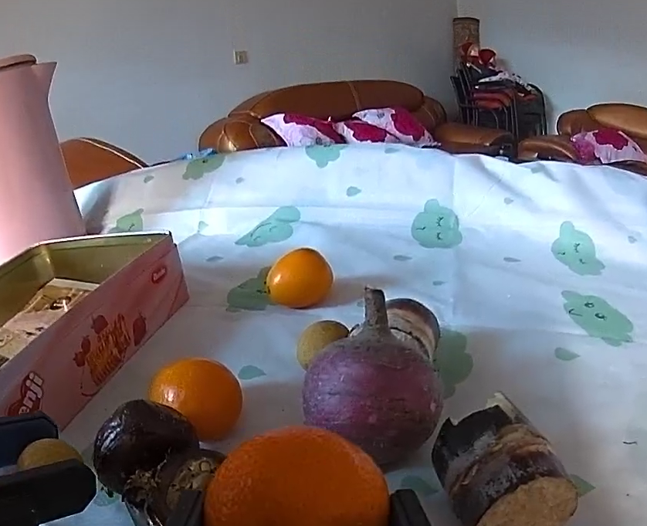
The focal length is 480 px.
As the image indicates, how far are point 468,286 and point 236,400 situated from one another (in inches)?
7.14

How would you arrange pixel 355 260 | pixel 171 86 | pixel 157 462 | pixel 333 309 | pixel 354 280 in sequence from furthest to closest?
1. pixel 171 86
2. pixel 355 260
3. pixel 354 280
4. pixel 333 309
5. pixel 157 462

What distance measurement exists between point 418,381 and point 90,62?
108.27 inches

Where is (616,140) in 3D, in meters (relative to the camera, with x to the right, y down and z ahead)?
(2.065, -1.005, 2.867)

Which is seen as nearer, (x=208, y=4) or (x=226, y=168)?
(x=226, y=168)

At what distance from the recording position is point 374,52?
362.2cm

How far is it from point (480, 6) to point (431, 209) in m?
4.641

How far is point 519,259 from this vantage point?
34.7cm

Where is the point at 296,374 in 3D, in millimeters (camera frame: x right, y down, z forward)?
(-13, 54, 225)

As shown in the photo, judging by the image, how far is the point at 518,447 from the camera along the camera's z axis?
12.4cm

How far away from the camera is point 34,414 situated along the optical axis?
142 mm

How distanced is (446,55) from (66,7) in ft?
11.020

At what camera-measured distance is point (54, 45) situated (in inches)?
82.34

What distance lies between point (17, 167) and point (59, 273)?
0.131 meters

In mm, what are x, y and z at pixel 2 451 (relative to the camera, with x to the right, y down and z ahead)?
(-112, 59, 127)

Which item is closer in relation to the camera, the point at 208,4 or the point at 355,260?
the point at 355,260

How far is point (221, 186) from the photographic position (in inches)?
18.95

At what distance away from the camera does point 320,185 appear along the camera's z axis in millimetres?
455

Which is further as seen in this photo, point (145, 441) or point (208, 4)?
point (208, 4)

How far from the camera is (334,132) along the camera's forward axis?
2.674 metres

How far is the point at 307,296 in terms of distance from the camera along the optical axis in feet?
0.932

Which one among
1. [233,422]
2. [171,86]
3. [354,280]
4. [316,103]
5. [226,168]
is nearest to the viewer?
[233,422]

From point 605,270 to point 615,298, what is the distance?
0.176ft
